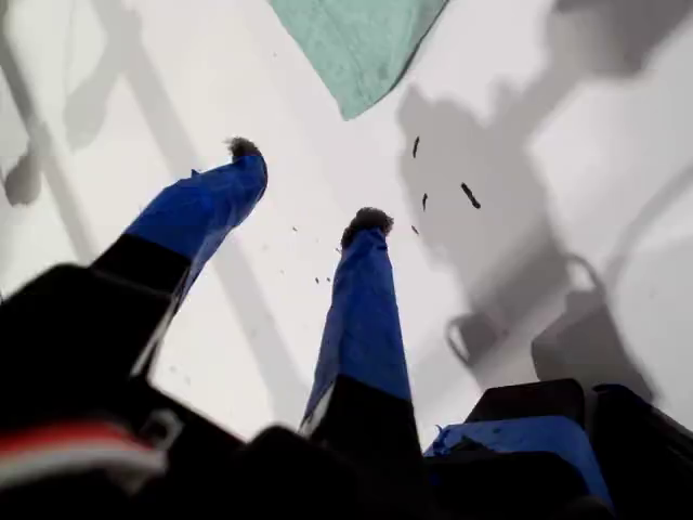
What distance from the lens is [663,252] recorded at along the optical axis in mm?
226

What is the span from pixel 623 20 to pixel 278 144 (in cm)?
18.0

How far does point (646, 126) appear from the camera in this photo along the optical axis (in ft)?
0.717

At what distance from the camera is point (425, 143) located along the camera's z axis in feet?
0.873

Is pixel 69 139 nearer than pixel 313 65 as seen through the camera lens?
No

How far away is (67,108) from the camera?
0.407m

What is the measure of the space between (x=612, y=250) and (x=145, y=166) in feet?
0.963

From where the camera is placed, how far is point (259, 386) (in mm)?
359

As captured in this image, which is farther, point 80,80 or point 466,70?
point 80,80

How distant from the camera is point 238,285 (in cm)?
34.9

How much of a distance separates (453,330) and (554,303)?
5.4cm

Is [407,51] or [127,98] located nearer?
[407,51]

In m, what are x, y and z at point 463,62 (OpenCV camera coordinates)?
(0.056, -0.092, 0.248)

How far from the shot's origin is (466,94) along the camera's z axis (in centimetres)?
25.1

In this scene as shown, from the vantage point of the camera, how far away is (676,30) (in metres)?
0.207

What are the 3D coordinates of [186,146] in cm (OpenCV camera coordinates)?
(-10.1, -7.4, 34.5)

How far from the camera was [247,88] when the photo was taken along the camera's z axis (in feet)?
1.027

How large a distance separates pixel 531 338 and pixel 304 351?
0.138 metres

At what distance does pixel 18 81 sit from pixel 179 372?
0.275 m

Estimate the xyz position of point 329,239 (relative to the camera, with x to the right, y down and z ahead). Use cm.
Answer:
(-0.8, -1.2, 30.6)

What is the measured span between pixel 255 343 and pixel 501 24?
0.236 meters
